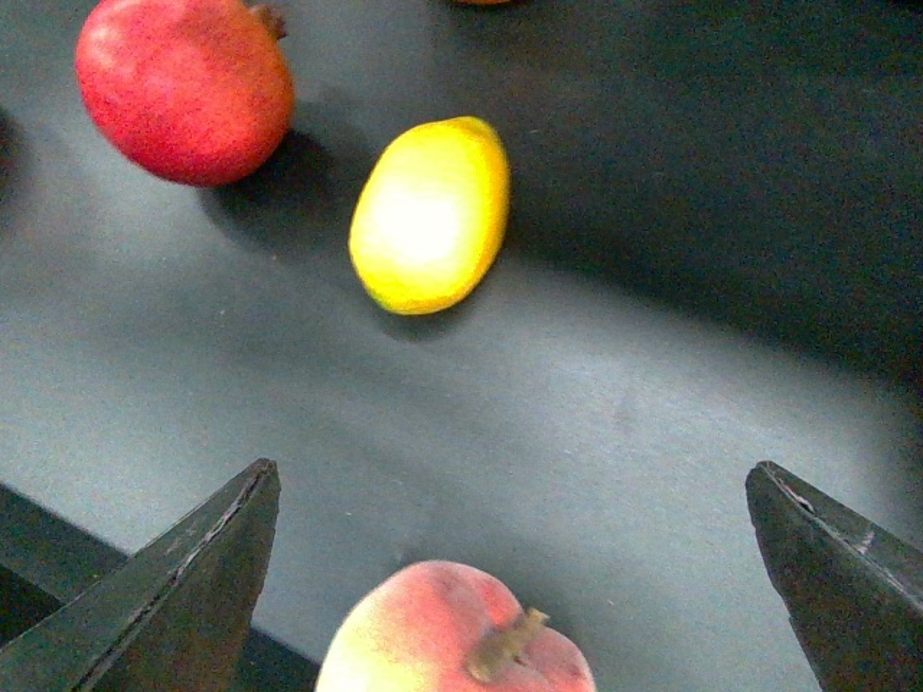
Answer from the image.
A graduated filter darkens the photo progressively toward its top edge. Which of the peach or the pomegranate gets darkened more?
The pomegranate
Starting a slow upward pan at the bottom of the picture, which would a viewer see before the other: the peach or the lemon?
The peach
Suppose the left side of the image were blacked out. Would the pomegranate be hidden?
Yes
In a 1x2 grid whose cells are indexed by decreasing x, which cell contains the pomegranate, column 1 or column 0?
Column 1
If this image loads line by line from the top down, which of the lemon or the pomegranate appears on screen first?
The pomegranate
